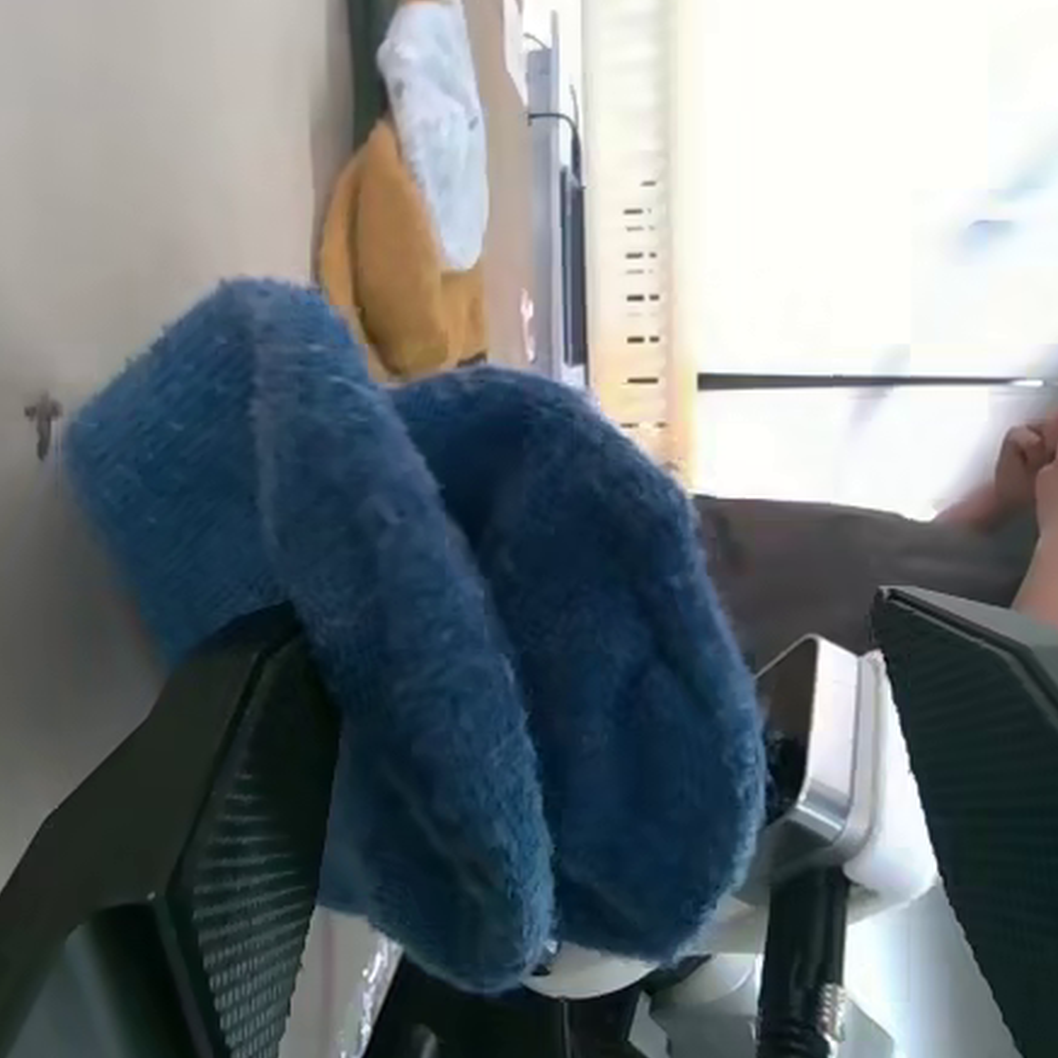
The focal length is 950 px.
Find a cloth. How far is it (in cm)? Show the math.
Location: (257, 417)
Opposite edges: (237, 282), (669, 954)
Size in pixels = sqrt((669 - 237)**2 + (954 - 282)**2) = 799 px
Real size ~ 8.5 cm
Depth = focal length * real size / size in pixels = 950 * 8.5 / 799 = 10.1 cm
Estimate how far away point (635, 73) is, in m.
0.426
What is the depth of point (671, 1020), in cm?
26.1
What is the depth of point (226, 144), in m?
0.180
